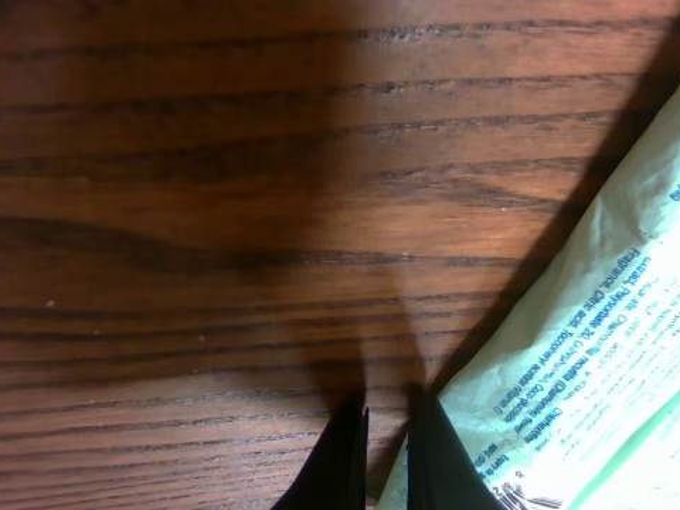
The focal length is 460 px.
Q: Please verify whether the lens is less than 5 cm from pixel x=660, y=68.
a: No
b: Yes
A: a
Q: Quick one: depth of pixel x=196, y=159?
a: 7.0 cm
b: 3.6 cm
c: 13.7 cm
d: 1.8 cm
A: a
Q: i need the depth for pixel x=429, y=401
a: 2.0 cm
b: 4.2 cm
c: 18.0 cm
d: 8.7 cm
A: d
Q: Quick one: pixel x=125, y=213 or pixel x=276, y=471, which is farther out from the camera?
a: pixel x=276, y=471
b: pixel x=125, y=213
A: a
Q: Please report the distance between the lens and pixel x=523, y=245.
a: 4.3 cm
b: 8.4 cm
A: b
